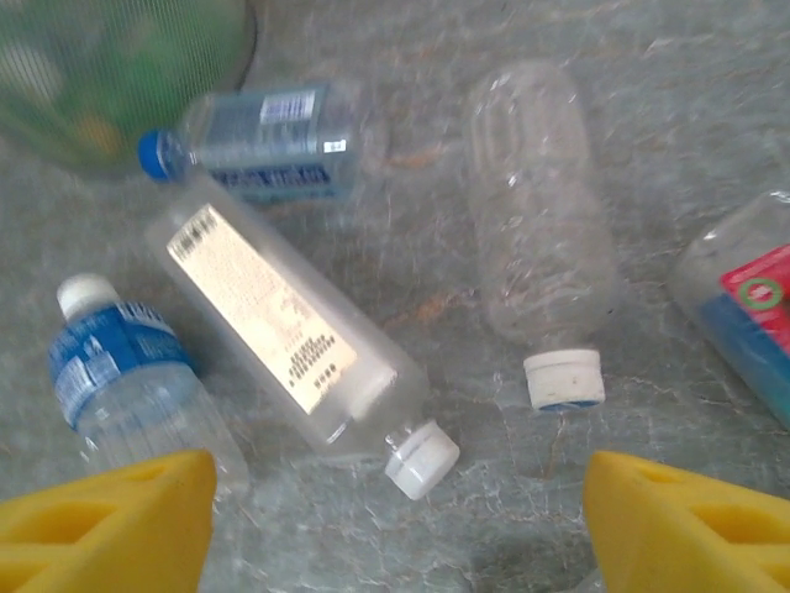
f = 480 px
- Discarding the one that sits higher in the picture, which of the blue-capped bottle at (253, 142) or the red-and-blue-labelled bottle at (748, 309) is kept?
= the red-and-blue-labelled bottle
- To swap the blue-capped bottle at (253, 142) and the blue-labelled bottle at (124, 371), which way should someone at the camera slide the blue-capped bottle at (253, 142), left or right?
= left
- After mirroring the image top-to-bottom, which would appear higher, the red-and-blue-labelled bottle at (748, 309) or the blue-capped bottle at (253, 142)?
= the red-and-blue-labelled bottle
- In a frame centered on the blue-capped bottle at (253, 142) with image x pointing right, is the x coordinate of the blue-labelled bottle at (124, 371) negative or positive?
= negative
